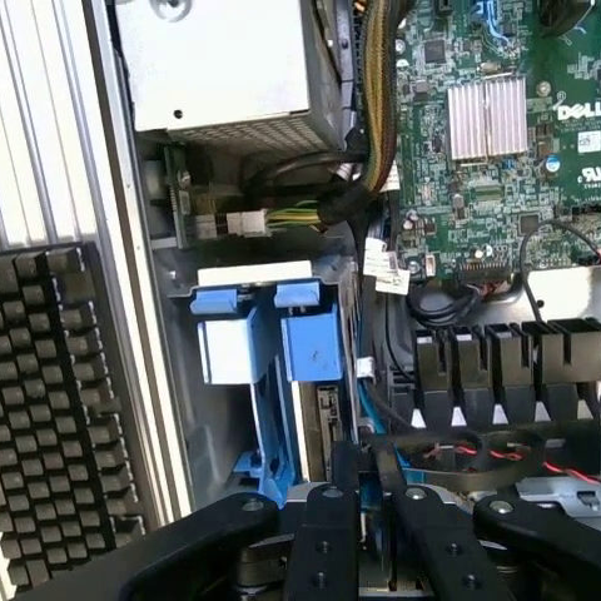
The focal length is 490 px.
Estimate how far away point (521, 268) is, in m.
0.29
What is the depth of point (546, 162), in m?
0.29
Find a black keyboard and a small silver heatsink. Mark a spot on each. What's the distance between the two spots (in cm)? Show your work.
Black keyboard: pixel (35, 372), depth ≈ 35.7 cm
Small silver heatsink: pixel (490, 107), depth ≈ 28.7 cm
Offset in the image plane ≈ 35.0 cm
Depth offset = 35.7 − 28.7 = 7.0 cm
Total distance = √(offset in the image plane² + depth offset²) = √(35.0² + 7.0²) = 35.7 cm
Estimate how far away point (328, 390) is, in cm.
20.2
